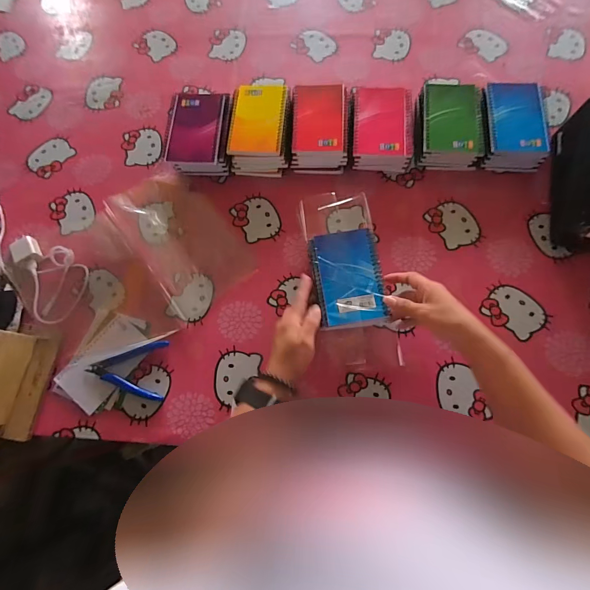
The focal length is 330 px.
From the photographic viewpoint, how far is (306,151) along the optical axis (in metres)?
0.526

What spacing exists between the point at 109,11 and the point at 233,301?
2.272 feet

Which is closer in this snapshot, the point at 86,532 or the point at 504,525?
the point at 504,525

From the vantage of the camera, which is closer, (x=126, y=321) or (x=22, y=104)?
(x=126, y=321)

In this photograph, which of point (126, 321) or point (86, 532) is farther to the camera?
point (86, 532)

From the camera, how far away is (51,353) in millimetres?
493

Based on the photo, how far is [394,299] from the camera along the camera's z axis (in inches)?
16.81

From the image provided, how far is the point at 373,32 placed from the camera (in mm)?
635

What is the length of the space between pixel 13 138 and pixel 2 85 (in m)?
0.136

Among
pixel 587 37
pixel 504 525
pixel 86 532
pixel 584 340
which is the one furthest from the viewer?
pixel 86 532

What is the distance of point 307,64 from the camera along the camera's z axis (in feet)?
2.042

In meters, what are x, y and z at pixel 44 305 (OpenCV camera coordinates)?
(-0.388, 0.015, 0.507)

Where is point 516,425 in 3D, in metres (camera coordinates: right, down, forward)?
(0.240, 0.142, 0.355)

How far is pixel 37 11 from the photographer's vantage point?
69.5 cm

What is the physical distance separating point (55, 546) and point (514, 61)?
1.802m

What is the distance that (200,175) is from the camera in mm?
571

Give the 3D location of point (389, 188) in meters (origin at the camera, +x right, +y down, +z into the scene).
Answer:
(0.157, -0.178, 0.546)

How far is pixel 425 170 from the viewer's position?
1.804ft

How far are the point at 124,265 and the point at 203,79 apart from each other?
1.281 ft

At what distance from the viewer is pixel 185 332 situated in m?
0.501

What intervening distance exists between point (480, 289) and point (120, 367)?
0.553 meters

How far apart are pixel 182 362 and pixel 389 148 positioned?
0.460m

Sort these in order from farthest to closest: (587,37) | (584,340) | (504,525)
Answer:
(587,37)
(584,340)
(504,525)
